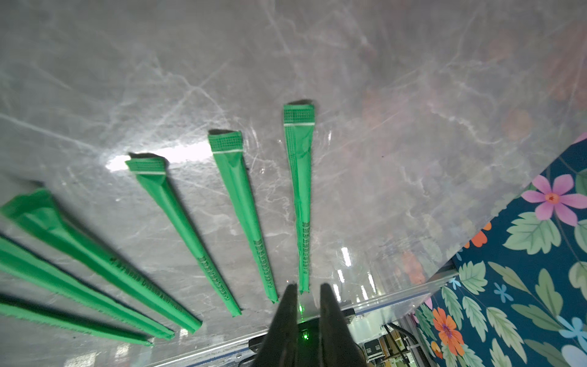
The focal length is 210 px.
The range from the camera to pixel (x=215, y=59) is 7 centimeters.
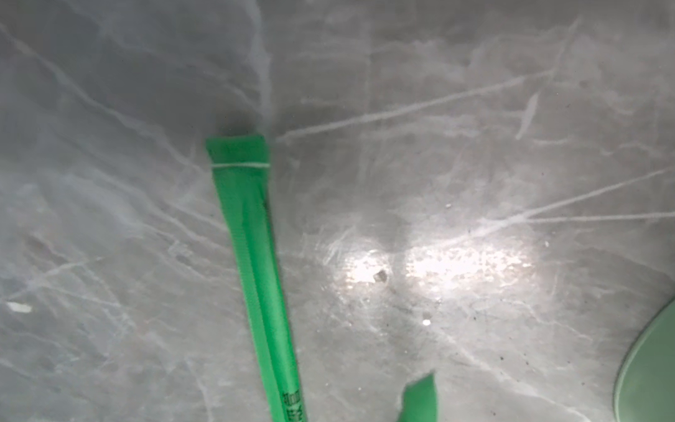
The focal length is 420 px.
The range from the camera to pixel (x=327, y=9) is 10 centimeters.
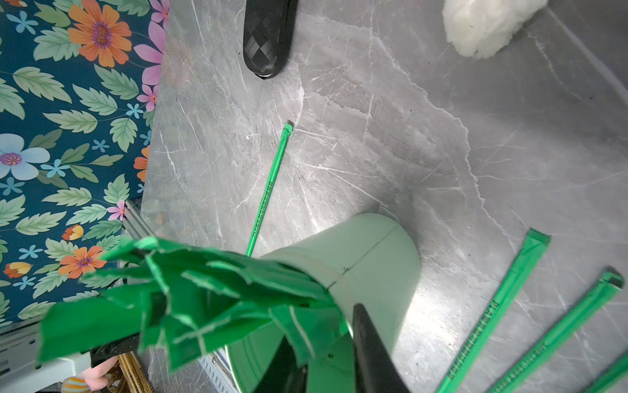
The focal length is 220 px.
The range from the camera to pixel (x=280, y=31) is 26 centimeters.
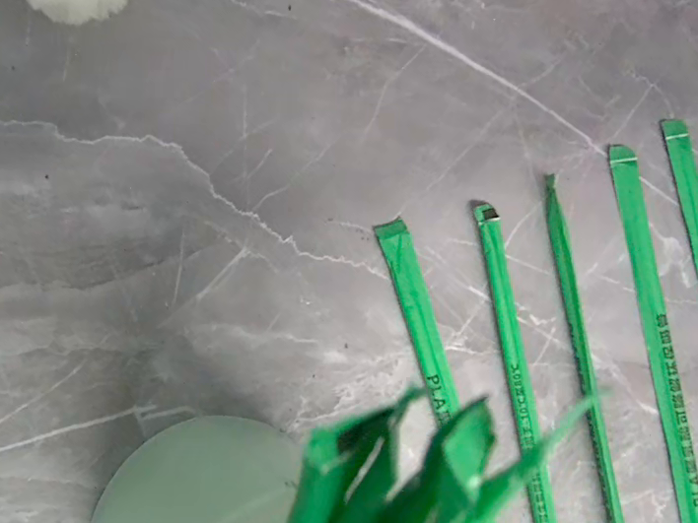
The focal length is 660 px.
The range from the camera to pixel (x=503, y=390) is 32 centimeters.
